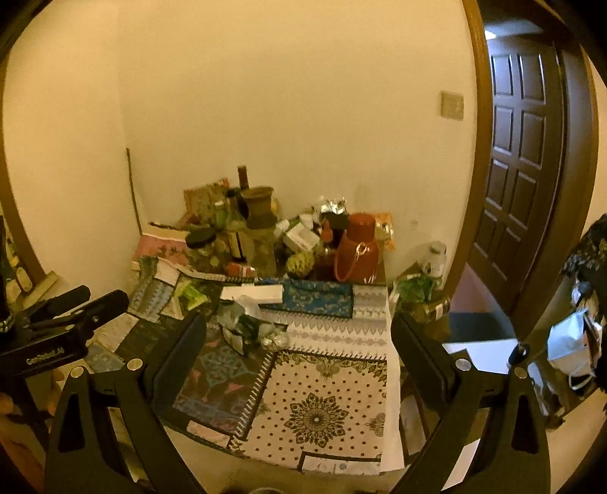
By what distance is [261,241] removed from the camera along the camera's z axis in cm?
60.1

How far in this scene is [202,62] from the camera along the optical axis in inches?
22.86

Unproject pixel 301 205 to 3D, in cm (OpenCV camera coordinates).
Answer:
(1.8, -16.3, 81.9)

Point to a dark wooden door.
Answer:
[524, 160]

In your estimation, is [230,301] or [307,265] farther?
[307,265]

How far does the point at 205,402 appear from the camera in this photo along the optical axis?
1.119ft

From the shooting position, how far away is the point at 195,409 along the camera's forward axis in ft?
1.068

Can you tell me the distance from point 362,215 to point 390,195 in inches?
12.25

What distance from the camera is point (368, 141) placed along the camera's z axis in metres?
0.646

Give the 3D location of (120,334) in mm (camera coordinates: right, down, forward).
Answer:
(-475, 222, 466)

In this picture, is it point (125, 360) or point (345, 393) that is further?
point (125, 360)

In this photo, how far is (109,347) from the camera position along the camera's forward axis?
0.425 meters

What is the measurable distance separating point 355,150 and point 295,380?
656 mm

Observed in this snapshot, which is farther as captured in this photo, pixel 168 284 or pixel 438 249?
pixel 438 249

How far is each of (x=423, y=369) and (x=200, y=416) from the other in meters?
0.410

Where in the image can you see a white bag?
[569, 342]

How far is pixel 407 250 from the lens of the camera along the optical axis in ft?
2.666

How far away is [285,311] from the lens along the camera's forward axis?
52.8 centimetres

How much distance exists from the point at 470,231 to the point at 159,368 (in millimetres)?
949
